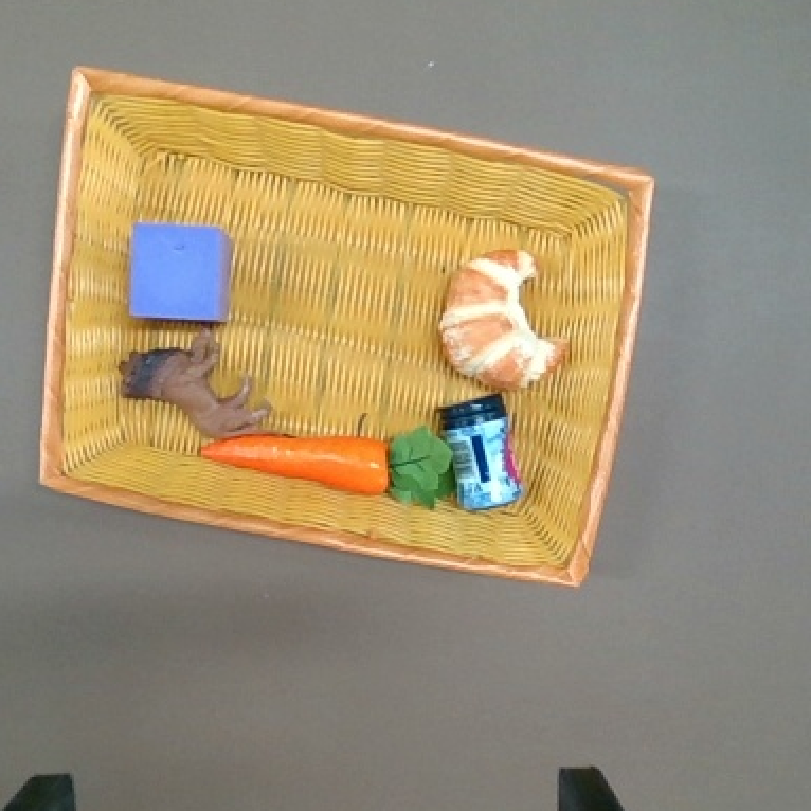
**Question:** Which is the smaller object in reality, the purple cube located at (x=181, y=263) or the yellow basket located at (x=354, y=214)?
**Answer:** purple cube

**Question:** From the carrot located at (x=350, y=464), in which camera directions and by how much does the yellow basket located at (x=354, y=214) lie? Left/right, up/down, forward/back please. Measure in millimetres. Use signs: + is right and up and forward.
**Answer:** 3, 184, 2

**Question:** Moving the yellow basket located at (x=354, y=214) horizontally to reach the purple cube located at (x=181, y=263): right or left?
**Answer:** left

